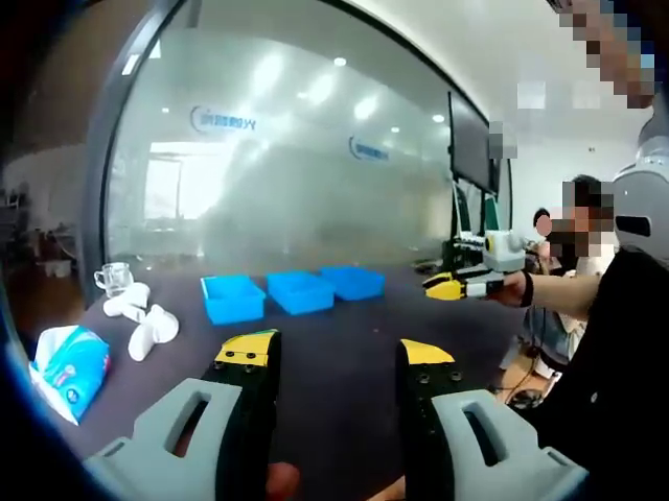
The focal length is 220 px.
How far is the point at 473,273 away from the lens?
354 millimetres

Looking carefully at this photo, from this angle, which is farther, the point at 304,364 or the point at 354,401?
the point at 304,364

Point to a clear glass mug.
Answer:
[113, 279]

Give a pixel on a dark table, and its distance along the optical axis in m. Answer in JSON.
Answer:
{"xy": [345, 344], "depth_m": 0.366}

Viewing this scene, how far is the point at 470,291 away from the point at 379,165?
0.80m

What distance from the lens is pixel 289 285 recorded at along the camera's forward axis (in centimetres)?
57.7

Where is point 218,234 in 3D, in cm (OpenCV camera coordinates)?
(-39.3, -3.5, 64.0)

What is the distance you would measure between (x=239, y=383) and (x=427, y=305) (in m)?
0.58

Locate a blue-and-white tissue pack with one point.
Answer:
(71,371)

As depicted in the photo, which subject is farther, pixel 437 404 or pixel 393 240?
pixel 393 240

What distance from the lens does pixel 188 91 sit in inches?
19.48

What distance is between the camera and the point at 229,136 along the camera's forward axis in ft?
2.02

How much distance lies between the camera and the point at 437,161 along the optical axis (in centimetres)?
122.5

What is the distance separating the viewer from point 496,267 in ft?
0.99

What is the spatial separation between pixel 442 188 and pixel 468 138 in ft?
1.77

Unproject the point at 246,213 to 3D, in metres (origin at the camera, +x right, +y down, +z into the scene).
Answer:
(-0.313, -0.105, 0.684)

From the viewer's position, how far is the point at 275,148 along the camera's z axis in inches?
27.97

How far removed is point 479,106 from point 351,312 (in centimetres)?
226.0

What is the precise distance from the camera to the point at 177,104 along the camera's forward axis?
0.48m

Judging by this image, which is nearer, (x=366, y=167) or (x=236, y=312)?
(x=236, y=312)
